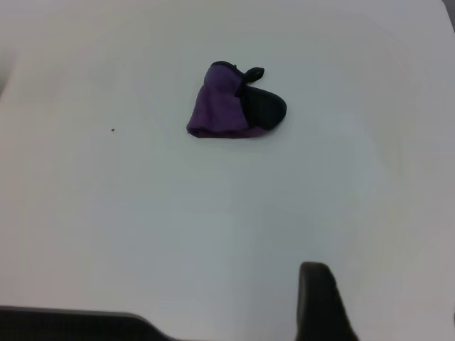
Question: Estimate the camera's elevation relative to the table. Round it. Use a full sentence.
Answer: The lens's height over the table is 47 centimeters.

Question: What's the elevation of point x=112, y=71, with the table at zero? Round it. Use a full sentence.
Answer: Measured up from the table, point x=112, y=71 is at 0 centimeters.

